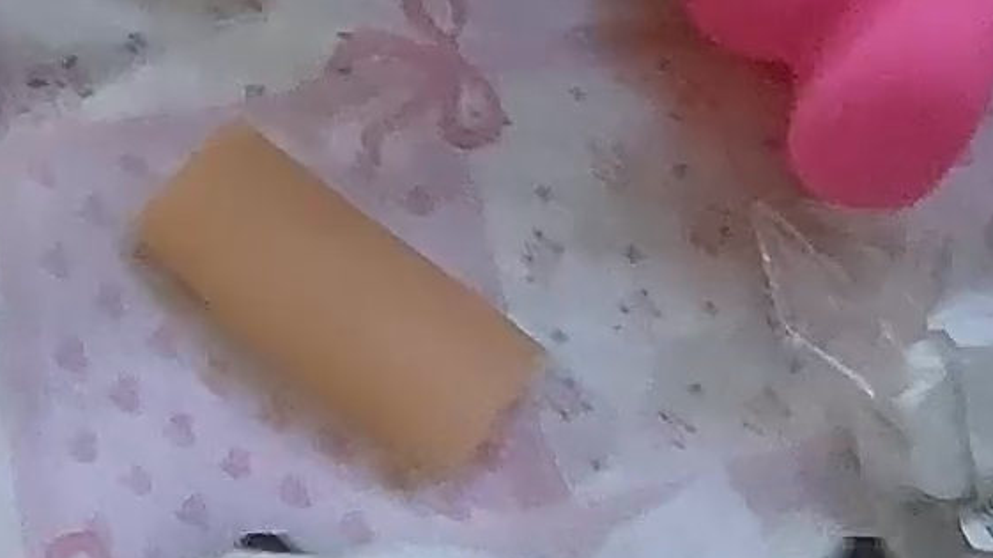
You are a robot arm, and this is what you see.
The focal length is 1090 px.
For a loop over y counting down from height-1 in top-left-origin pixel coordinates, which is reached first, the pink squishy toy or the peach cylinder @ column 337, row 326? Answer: the peach cylinder
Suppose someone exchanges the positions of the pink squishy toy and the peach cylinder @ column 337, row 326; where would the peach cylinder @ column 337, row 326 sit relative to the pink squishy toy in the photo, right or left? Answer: right
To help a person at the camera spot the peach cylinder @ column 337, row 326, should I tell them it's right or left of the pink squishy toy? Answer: left
